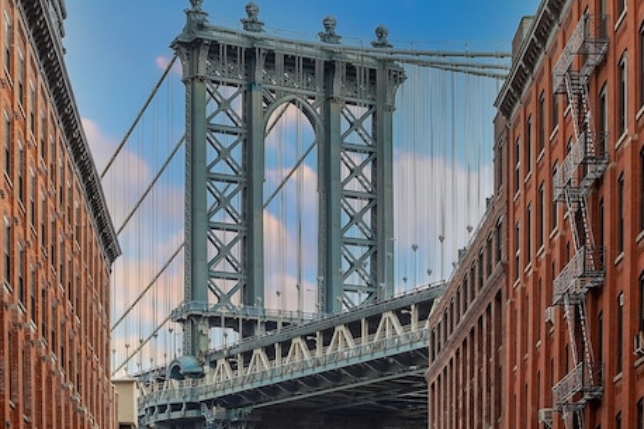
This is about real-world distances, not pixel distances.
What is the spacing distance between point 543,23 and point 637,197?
16283 mm

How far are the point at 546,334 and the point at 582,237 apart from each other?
8.17 m

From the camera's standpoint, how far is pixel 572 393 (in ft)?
215

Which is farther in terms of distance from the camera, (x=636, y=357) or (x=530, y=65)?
(x=530, y=65)

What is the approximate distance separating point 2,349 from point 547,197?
19849mm

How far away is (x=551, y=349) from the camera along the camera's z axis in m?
74.8

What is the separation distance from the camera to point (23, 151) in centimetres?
7373

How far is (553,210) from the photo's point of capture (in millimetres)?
74668

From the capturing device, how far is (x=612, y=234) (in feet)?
207

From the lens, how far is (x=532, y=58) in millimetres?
79016

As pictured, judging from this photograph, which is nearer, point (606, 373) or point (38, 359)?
point (606, 373)

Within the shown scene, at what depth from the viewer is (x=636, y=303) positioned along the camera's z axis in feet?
194

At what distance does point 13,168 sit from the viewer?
69977mm

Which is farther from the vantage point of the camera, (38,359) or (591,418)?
(38,359)

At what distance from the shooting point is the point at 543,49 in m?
77.0

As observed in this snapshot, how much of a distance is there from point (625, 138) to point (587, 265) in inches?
190

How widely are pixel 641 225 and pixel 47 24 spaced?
25.9 meters

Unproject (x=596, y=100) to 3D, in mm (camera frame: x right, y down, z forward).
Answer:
(7916, -3280, 66312)

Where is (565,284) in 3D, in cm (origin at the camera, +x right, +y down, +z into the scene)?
(721, 208, 6803)

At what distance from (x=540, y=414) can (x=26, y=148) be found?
735 inches

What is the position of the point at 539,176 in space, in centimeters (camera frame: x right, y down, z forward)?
(740, -129, 7843)
